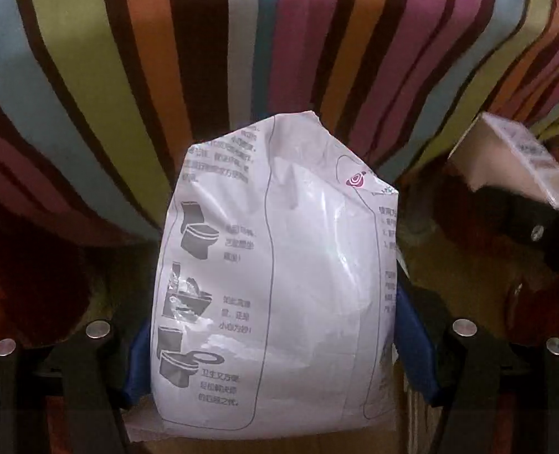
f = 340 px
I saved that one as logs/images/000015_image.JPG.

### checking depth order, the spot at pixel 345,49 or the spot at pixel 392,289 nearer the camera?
the spot at pixel 392,289

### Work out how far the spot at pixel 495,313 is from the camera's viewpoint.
approximately 622 mm

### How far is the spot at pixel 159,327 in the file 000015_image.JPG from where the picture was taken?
approximately 79 mm

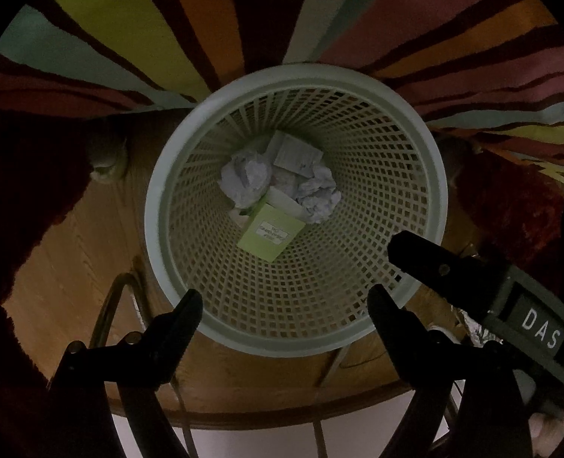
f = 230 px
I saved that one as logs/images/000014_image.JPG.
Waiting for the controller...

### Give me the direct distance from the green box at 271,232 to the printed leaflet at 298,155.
approximately 112 mm

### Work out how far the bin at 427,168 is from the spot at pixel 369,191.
approximately 109 mm

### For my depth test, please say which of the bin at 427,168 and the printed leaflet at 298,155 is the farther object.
the printed leaflet

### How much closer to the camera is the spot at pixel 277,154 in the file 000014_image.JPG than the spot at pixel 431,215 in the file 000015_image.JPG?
221 mm

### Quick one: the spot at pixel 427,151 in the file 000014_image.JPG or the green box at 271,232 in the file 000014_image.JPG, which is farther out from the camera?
the green box at 271,232 in the file 000014_image.JPG

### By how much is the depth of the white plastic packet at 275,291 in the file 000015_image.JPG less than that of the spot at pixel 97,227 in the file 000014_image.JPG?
256 mm

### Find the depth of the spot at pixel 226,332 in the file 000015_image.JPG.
approximately 80 mm

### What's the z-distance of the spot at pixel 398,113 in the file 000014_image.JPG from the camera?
approximately 138 mm

